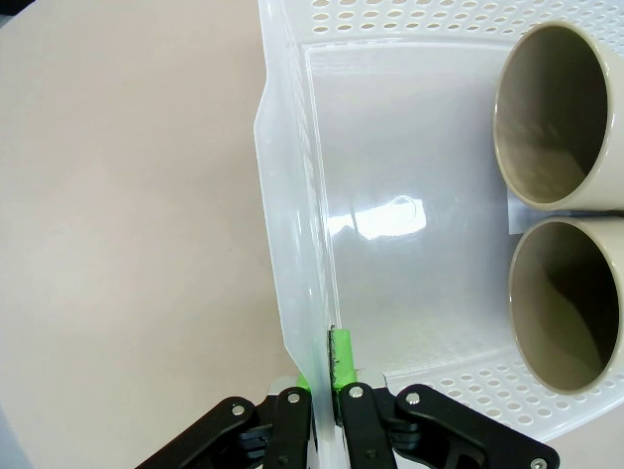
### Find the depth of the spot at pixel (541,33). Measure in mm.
121 millimetres

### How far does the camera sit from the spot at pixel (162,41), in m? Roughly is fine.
0.21 metres

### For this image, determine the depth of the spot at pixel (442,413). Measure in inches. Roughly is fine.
3 inches

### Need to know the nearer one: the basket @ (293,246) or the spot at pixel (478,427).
the spot at pixel (478,427)

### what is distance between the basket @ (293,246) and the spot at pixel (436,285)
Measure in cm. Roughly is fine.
12 centimetres

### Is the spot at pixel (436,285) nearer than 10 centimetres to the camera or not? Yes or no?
no

